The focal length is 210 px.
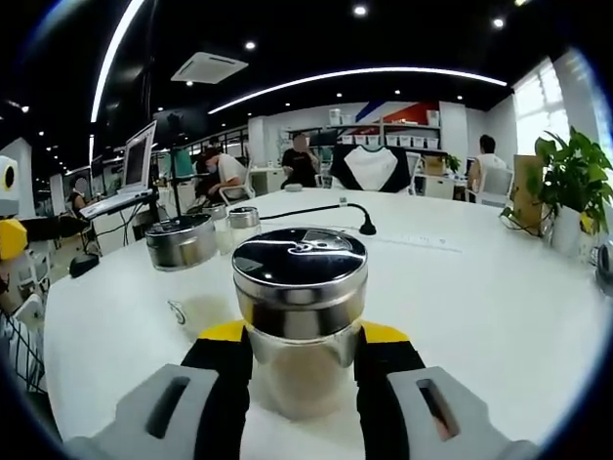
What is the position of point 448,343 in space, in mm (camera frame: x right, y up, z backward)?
(136, -107, -139)

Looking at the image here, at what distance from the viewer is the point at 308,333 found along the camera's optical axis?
0.214ft

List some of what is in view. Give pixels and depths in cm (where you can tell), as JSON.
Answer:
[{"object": "taller bottle", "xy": [244, 226], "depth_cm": 27.7}, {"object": "glass seasoning bottle", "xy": [299, 368]}, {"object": "shiny metal lid", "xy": [300, 263], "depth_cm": 7.3}, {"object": "white table", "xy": [481, 280]}]

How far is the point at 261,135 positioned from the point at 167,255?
245.00 inches

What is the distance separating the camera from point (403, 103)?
152.22 inches

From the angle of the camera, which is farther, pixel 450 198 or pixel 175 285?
pixel 450 198

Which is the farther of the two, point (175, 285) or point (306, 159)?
point (306, 159)

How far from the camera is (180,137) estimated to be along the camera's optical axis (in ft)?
4.856

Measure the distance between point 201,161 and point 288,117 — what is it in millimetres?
4304

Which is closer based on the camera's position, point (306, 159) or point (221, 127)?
point (306, 159)

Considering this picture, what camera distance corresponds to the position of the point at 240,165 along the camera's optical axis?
2103 millimetres

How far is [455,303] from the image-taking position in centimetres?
19.0

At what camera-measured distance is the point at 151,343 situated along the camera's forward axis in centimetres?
14.4

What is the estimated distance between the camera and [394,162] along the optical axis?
1.066 metres

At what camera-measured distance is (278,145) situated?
576.2 centimetres

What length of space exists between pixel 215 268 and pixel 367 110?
546.2cm

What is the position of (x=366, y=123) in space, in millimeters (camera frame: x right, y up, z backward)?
(1449, 2559, -4338)
